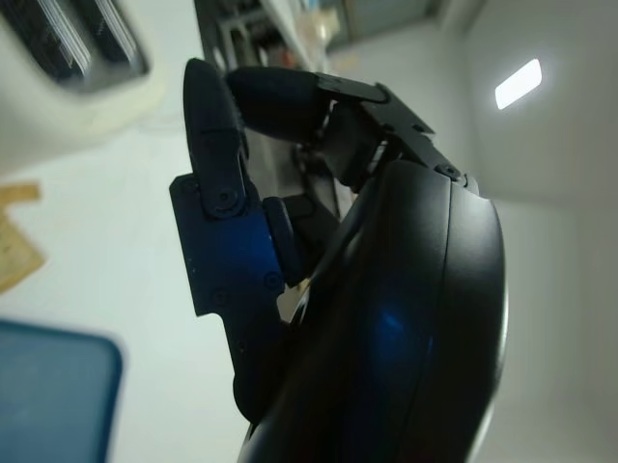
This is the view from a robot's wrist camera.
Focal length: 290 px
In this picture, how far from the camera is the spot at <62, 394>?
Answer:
roughly 24.7 cm
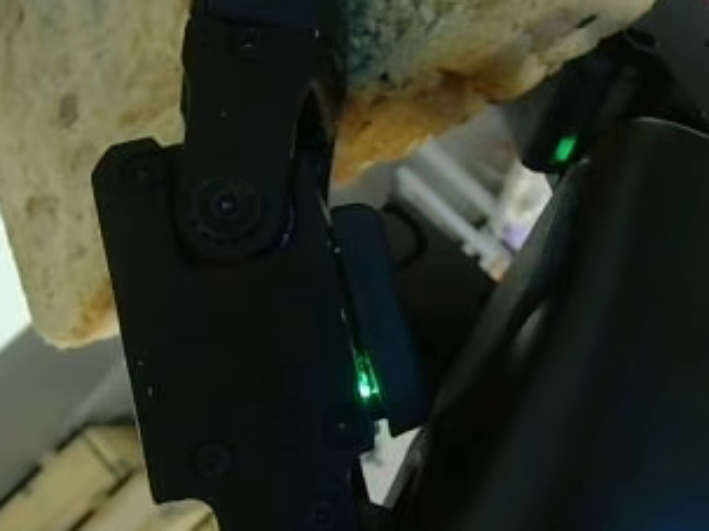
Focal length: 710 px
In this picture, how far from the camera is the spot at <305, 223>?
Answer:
roughly 7.9 cm
